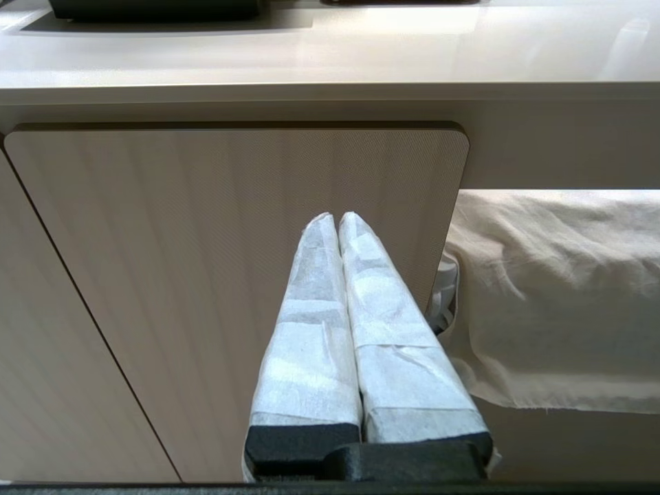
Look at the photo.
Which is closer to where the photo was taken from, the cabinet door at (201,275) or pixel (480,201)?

The cabinet door at (201,275)

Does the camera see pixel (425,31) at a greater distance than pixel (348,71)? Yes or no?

Yes

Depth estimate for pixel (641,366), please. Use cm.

74.2 centimeters

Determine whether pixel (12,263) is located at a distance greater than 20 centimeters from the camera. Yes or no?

Yes

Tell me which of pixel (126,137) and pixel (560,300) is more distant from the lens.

Pixel (560,300)

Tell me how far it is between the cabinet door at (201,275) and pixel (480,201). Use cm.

45.2 centimeters

